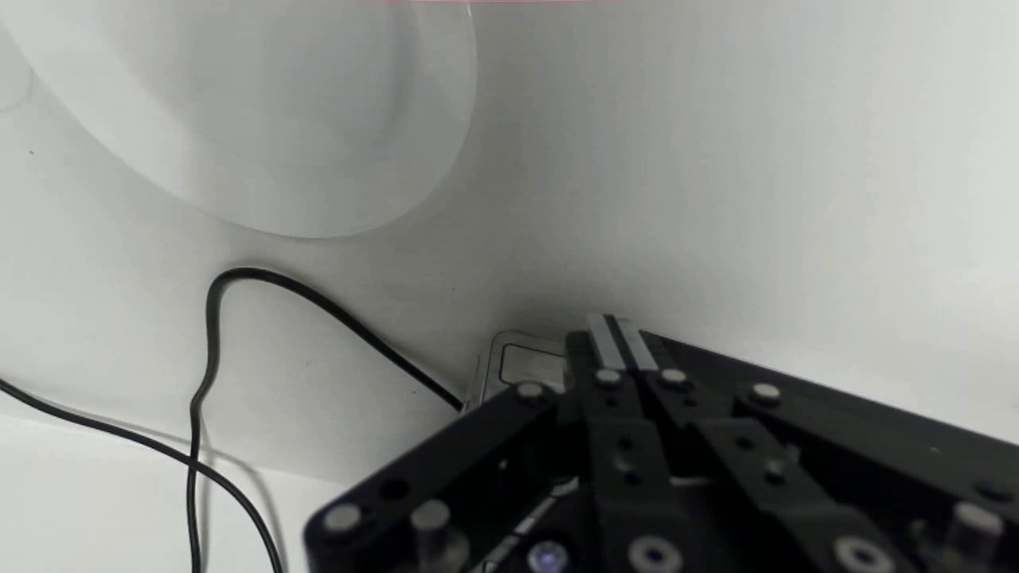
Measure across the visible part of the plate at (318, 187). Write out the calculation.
Real size ≈ 18.0 cm
Edge pixels: (76, 118), (470, 118)
Size in the image = 470 − 76 = 394 px
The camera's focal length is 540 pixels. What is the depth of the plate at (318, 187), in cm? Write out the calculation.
Depth = focal length × real size / size in the image = 540 × 18.0 / 394 = 24.7 cm
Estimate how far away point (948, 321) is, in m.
0.30
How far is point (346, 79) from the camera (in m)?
0.23
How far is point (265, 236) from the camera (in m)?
0.31
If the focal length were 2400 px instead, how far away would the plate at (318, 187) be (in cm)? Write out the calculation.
Depth = focal length × real size / size in the image = 2400 × 18.0 / 394 = 109.6 cm
